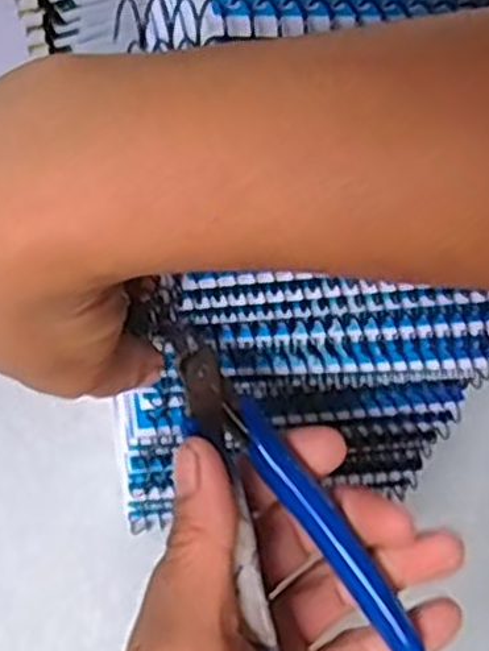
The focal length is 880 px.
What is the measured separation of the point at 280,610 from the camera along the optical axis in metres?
0.285

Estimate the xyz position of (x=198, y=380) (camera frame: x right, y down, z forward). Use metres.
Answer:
(-0.014, 0.016, 0.275)

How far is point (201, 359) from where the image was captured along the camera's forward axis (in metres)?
0.277

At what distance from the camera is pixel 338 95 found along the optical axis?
6.24 inches

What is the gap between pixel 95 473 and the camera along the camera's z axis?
16.14 inches

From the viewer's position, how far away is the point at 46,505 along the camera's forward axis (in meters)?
0.402

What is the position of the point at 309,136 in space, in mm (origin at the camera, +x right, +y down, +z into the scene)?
(12, -34, 157)

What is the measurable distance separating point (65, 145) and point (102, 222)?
1.6cm

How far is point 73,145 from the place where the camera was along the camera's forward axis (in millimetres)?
158

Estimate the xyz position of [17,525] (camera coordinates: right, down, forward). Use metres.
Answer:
(-0.100, 0.086, 0.396)

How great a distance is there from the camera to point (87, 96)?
163 mm

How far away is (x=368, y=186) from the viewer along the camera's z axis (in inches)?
6.27

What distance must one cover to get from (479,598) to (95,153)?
0.329m

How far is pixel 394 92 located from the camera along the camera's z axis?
0.520 ft

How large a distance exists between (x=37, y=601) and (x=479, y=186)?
0.955 ft

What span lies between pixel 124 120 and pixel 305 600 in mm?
182
